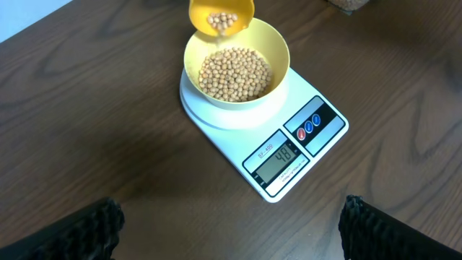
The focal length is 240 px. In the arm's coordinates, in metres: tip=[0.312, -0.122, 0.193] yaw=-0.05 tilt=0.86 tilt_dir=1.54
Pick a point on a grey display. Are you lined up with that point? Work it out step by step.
Grey display: at (278, 165)
Spot straight below the gripper: (234, 224)
Gap right in the picture ≈ 0.053 m
Gap up in the picture ≈ 0.067 m
Picture right, in the arm's axes = (cos(yaw), sin(yaw)) = (cos(-0.05), sin(-0.05)) = (0.999, -0.050)
Picture up, in the arm's axes = (-sin(yaw), cos(yaw)) = (0.050, 0.999)
Move = gap right × picture right + gap up × picture up = 0.053 × (0.999, -0.050) + 0.067 × (0.050, 0.999) = (0.056, 0.064) m
New position = tip + move = (0.312, -0.122) + (0.056, 0.064) = (0.368, -0.058) m
Length of the move = √(0.056² + 0.064²) = 0.085 m
Lined up (within 0.02 m)? 0.085 ≥ 0.02, so no
